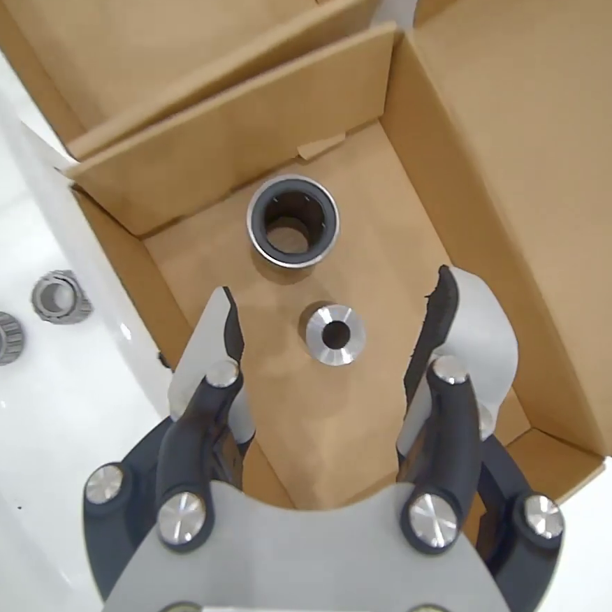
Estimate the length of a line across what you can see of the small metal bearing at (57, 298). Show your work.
Physical size ≈ 3.7 cm
Endpoints: (44, 275), (72, 324)
Apparent size = √((72 − 44)² + (324 − 275)²) = 56 px
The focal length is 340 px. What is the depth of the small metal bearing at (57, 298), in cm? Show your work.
Depth = focal length × physical size / apparent size = 340 × 3.7 / 56 = 22.5 cm
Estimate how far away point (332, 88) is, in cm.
20.3
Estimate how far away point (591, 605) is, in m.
0.283
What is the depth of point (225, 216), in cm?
24.3
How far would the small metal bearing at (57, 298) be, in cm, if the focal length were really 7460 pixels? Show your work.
Depth = focal length × physical size / apparent size = 7460 × 3.7 / 56 = 492.9 cm
